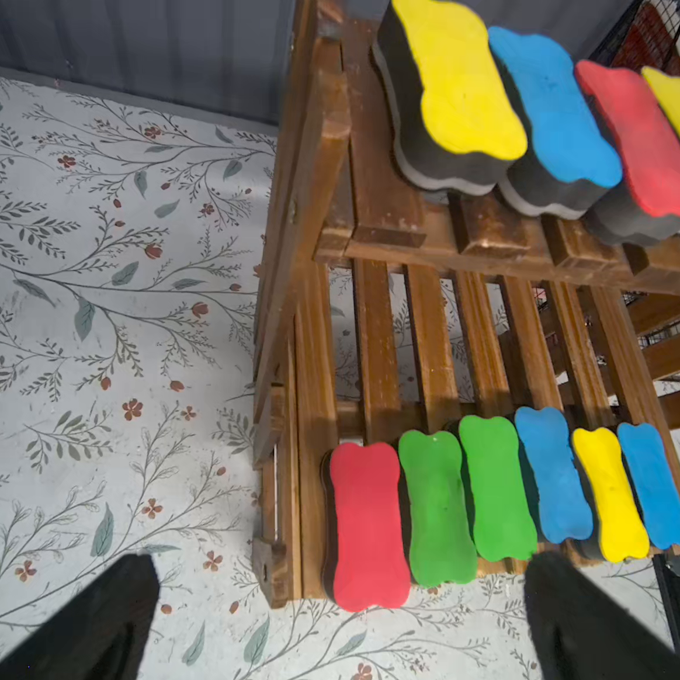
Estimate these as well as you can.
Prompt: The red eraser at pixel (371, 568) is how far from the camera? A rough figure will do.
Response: 18 centimetres

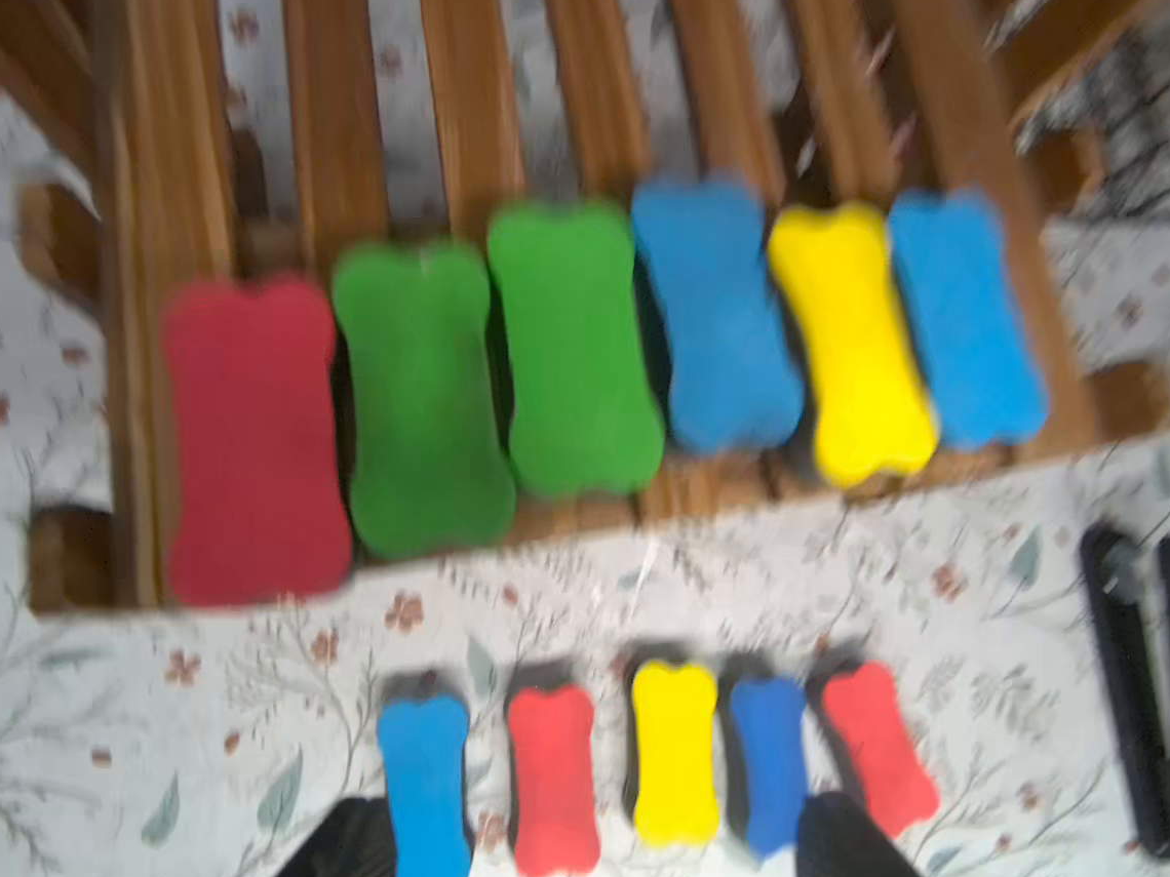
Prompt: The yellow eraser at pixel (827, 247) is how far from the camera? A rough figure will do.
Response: 19 centimetres

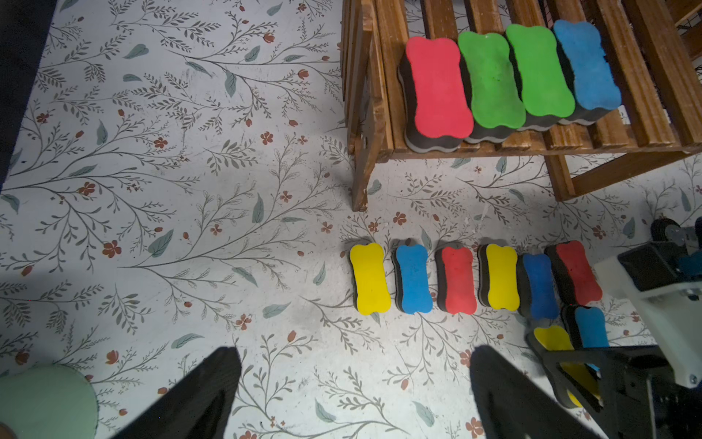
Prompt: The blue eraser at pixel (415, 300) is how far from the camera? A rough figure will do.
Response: 27 centimetres

